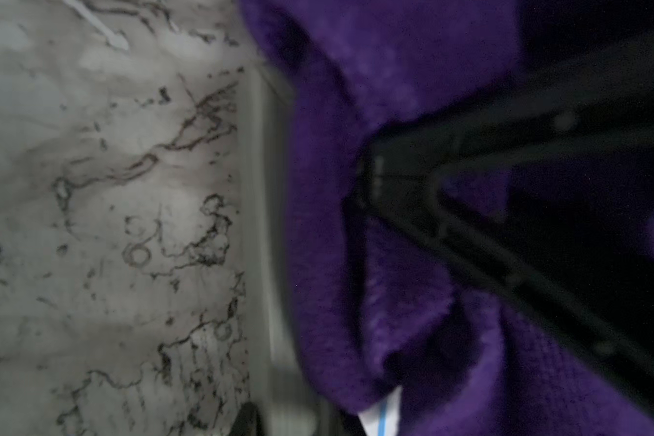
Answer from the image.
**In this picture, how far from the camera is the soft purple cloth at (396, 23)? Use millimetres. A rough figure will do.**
54

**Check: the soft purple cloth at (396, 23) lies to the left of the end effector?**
No

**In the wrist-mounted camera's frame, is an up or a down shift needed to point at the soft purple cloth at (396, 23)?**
up

